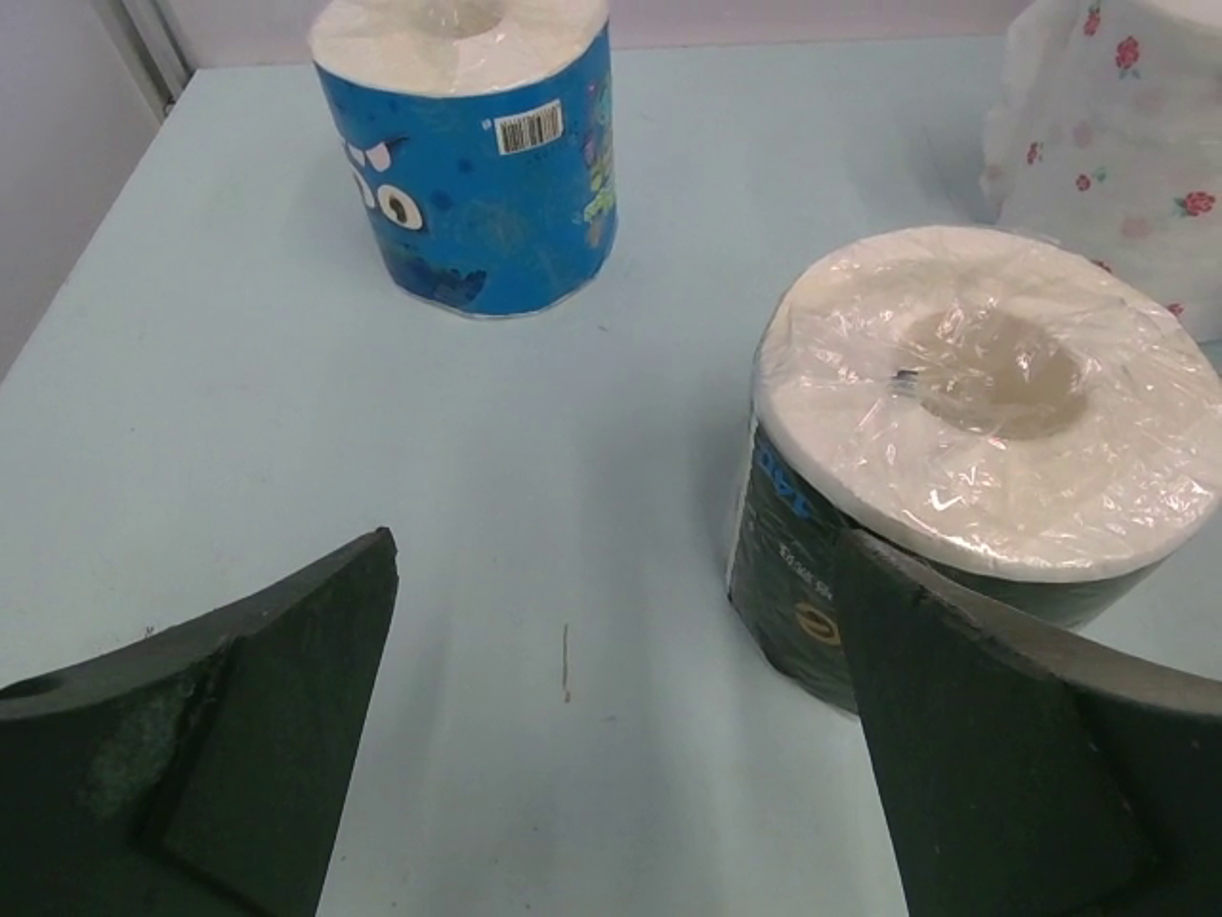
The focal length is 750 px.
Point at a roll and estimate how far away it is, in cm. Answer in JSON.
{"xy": [468, 104], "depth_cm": 24.3}
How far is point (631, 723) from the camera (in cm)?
21.8
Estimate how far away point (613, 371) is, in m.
0.298
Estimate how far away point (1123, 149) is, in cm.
25.3
